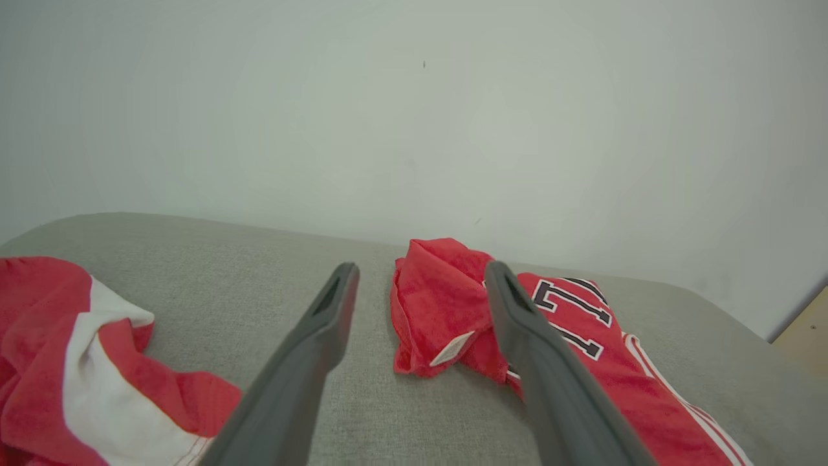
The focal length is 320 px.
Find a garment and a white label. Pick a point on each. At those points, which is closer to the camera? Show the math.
Garment: at (441, 318), depth ≈ 25.8 cm
White label: at (453, 348), depth ≈ 22.9 cm
Comparison: 22.9 < 25.8
Answer: white label
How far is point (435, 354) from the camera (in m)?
0.233
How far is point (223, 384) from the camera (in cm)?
18.6
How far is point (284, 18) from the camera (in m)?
0.442
